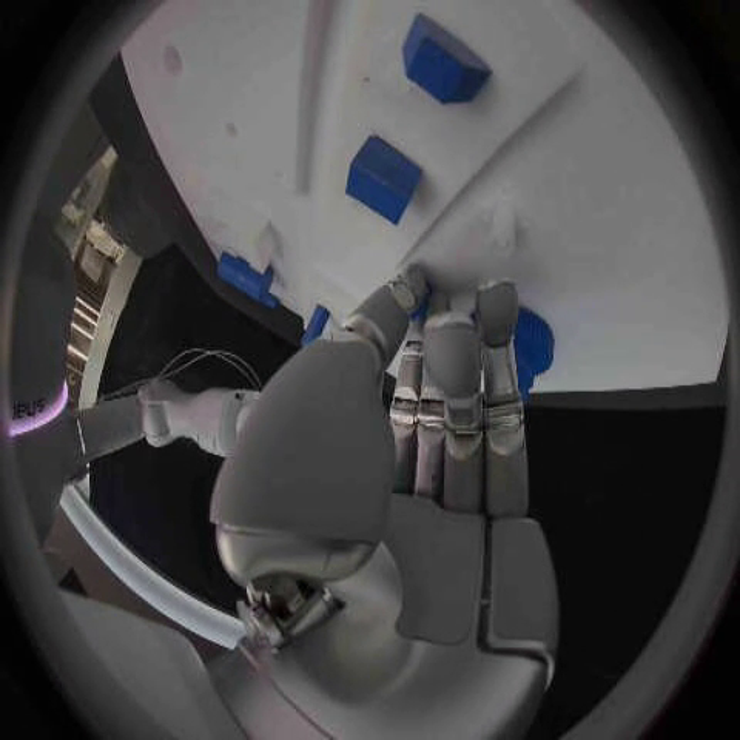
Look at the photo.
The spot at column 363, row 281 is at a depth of 14.9cm.
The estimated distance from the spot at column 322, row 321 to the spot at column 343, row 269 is 5.8cm.
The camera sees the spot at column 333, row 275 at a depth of 16.1cm.
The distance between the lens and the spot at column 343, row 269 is 14.8cm.
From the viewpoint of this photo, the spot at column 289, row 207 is 11.3cm away.
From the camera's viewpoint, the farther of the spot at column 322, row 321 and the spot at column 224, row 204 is the spot at column 322, row 321.
